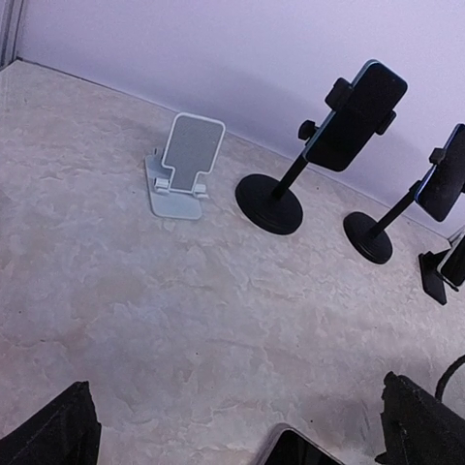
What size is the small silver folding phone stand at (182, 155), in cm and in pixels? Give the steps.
Real span ≈ 12.6 cm
Endpoints: (166, 217), (193, 115)
Span in the image = √((193 − 166)² + (217 − 115)²) = 106 px
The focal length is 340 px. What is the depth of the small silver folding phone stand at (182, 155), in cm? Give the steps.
Depth = focal length × real span / span in the image = 340 × 12.6 / 106 = 40.4 cm
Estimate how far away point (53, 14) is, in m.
0.454
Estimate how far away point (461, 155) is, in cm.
42.5
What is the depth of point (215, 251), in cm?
41.3
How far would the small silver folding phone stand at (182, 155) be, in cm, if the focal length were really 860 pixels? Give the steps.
Depth = focal length × real span / span in the image = 860 × 12.6 / 106 = 102.2 cm
